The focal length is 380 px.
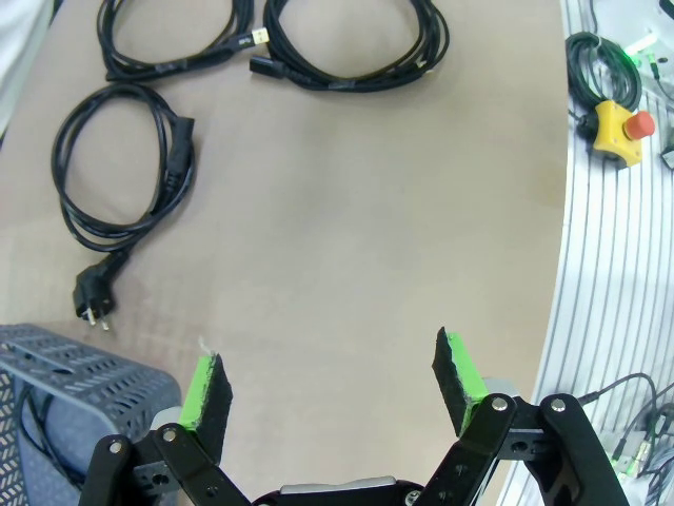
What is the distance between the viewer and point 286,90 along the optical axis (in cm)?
30.9

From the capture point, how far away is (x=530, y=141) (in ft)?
1.037

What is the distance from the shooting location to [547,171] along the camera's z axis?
316mm

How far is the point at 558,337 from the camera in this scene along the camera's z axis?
0.460m

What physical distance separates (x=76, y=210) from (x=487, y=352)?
376 millimetres

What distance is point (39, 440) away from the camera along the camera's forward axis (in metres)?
0.283

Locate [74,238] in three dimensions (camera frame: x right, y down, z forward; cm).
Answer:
(-24.6, -1.9, 29.6)

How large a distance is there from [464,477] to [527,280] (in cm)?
28.1

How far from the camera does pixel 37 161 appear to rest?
0.970ft

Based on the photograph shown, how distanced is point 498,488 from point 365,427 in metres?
0.156

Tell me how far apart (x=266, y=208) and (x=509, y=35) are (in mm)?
302

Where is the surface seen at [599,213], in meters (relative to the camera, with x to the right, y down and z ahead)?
(0.385, -0.067, 0.470)

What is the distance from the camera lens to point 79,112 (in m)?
0.291

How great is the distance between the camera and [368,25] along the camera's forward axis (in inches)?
12.36

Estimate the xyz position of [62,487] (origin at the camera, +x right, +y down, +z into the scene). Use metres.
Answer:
(-0.301, 0.250, 0.282)

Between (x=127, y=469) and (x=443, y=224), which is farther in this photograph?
(x=443, y=224)

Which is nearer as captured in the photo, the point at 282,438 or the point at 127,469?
the point at 127,469

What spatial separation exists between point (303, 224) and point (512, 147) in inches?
7.92

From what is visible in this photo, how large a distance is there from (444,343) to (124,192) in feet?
0.972

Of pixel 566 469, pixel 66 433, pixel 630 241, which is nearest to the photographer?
pixel 566 469

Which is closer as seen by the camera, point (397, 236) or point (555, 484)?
point (555, 484)

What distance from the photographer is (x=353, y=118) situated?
1.016 feet

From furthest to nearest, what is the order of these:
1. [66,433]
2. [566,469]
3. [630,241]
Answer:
[630,241] → [66,433] → [566,469]
